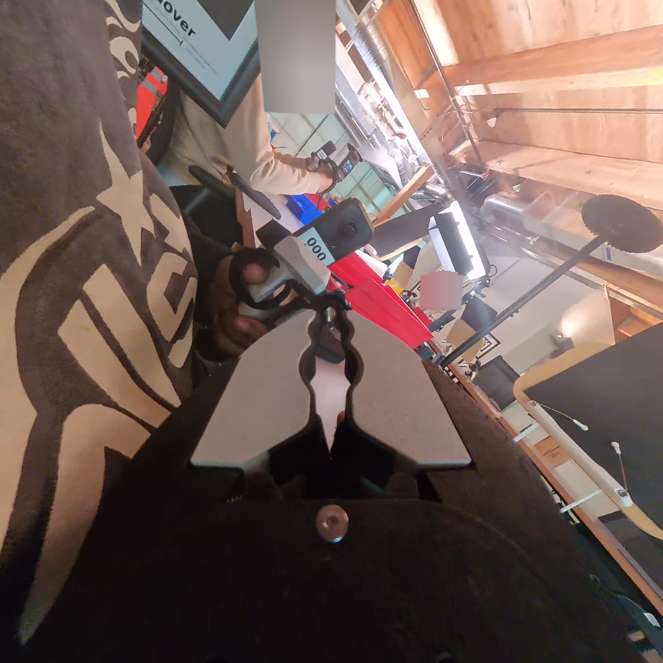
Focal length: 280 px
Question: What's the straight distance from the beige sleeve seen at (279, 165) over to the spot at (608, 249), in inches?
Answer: Around 149.7 in

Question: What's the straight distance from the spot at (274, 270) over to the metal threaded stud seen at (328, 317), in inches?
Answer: Around 2.5 in

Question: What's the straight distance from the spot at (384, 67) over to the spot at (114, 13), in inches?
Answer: Around 202.9 in

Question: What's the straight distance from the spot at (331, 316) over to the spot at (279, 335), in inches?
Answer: Around 1.9 in

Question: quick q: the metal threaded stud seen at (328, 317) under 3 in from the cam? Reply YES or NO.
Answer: NO

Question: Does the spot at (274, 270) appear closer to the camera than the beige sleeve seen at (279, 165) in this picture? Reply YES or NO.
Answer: YES

